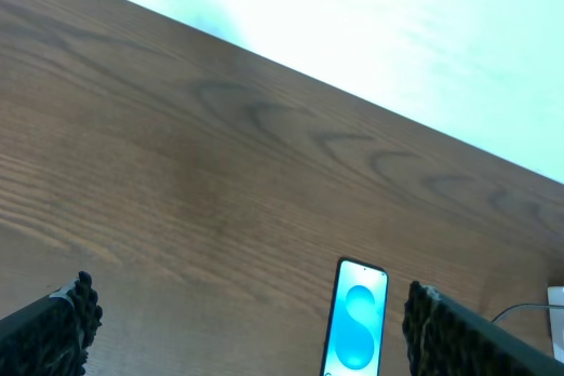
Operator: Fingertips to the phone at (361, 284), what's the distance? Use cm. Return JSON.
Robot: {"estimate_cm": 41.4}
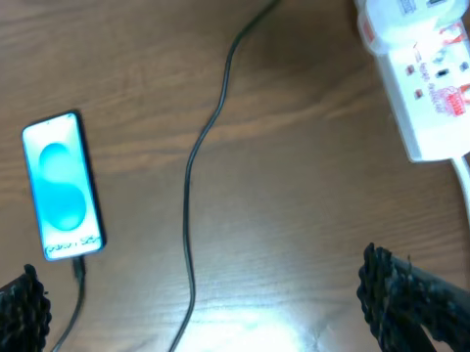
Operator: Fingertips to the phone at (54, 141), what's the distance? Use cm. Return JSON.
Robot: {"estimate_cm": 31.6}
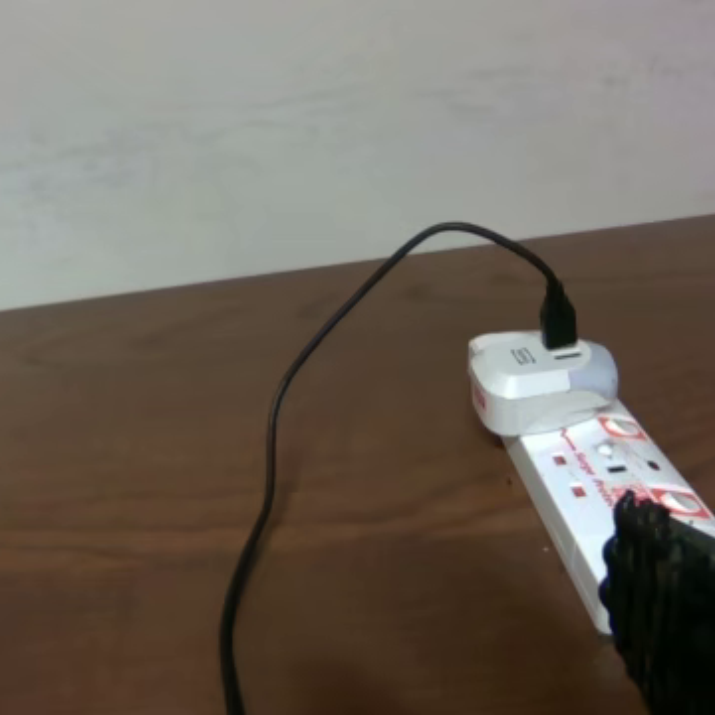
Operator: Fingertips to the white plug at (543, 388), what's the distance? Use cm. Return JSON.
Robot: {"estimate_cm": 26.5}
